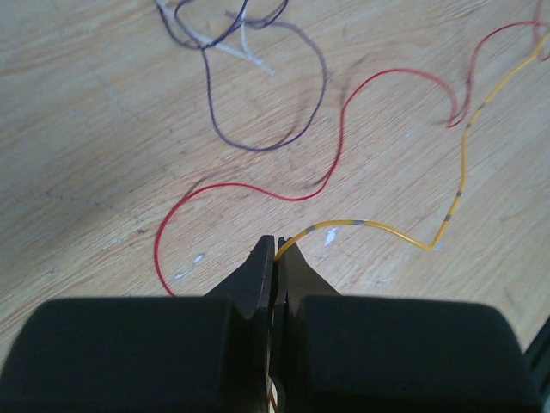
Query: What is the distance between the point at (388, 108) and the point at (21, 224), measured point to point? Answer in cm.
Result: ~28.8 centimetres
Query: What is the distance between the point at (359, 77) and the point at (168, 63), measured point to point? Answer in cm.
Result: ~15.8 centimetres
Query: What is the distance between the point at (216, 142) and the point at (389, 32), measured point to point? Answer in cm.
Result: ~19.4 centimetres
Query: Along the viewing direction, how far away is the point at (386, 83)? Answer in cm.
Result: ~30.0 centimetres
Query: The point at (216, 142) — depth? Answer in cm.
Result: ~24.0 centimetres
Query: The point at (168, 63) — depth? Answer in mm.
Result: ~228 millimetres
